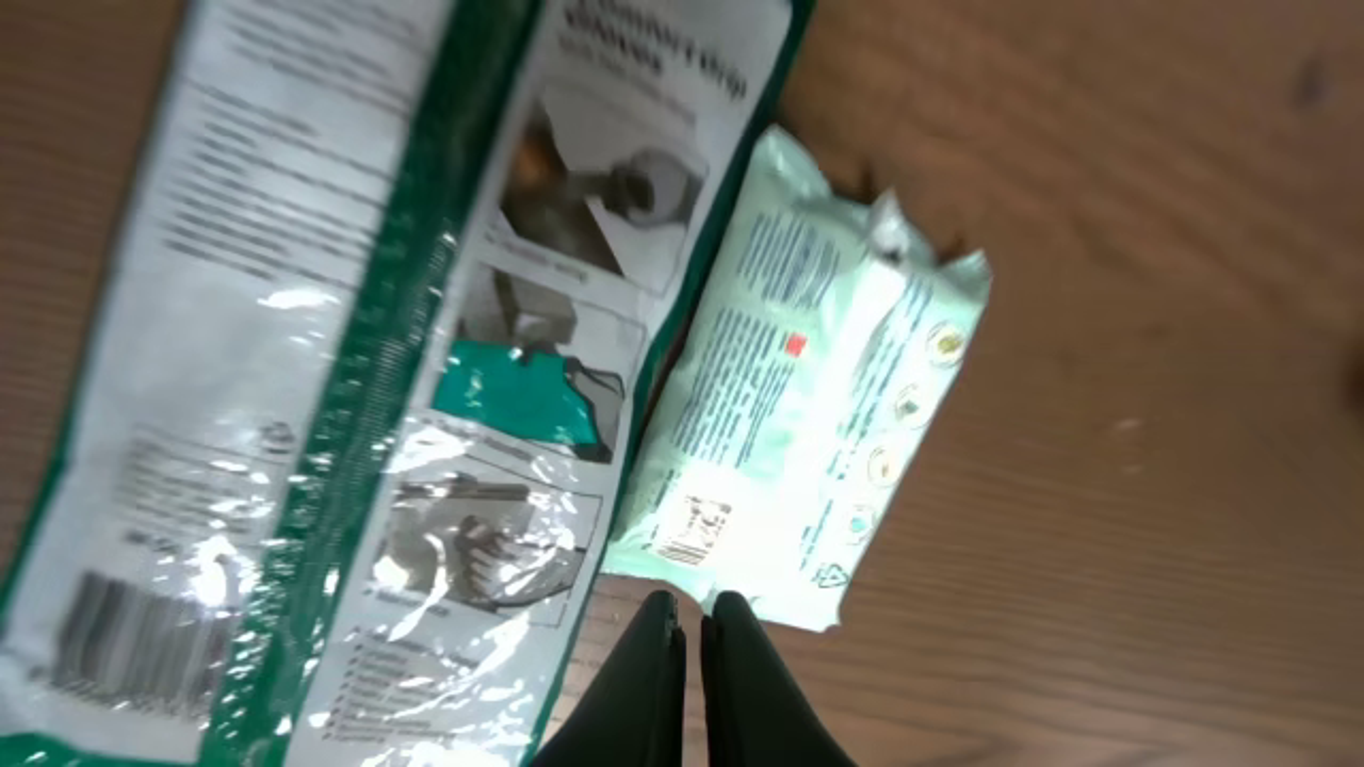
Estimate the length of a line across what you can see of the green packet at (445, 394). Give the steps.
Real span ≈ 12.9 cm
Edge pixels: (106, 286), (630, 453)
Span in the image = √((630 - 106)² + (453 - 286)²) = 550 px
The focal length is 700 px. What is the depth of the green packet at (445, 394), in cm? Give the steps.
Distance = focal length × real span / span in the image = 700 × 12.9 / 550 = 16.4 cm
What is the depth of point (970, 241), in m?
0.22
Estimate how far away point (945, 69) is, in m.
0.21
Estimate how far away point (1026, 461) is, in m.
0.24
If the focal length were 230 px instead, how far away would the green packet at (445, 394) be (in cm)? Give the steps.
Distance = focal length × real span / span in the image = 230 × 12.9 / 550 = 5.4 cm
